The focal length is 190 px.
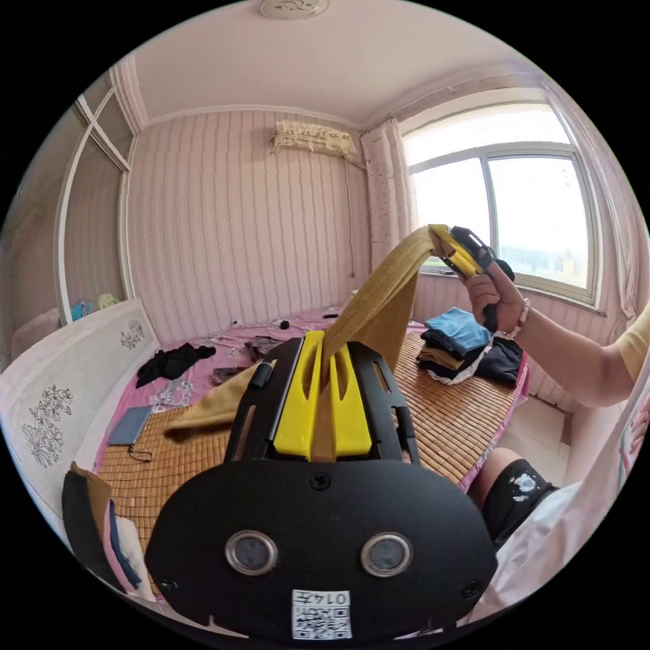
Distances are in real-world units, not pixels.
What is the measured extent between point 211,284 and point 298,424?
1911 mm

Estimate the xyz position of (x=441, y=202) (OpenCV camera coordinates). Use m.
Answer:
(1.215, -1.373, 1.561)

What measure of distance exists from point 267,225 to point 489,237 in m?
2.133

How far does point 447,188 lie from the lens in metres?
1.438

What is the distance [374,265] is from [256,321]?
1.563 m

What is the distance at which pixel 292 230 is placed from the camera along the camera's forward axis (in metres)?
1.794

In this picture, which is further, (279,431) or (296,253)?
(296,253)

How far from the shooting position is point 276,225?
5.593 ft

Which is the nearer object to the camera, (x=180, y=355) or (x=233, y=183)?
(x=180, y=355)

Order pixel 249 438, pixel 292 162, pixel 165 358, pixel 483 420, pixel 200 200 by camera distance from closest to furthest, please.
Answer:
pixel 249 438 → pixel 483 420 → pixel 165 358 → pixel 200 200 → pixel 292 162

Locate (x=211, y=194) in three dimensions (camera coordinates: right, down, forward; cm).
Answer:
(-108.7, -126.5, 130.5)

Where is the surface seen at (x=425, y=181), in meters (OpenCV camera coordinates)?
(1.119, -1.715, 1.615)

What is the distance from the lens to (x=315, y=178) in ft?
5.649

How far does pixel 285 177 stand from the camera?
1.573 meters

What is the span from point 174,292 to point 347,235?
6.400 ft

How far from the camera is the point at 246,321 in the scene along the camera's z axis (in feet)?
6.026

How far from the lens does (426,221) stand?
1770mm

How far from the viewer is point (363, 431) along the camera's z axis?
6.6 cm

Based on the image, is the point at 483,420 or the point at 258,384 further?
the point at 483,420

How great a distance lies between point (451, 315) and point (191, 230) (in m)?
2.101

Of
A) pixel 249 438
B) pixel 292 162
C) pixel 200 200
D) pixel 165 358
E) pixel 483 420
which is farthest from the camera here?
pixel 292 162

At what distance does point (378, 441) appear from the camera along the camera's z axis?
0.062 metres

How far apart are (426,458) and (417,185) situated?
8.413 feet
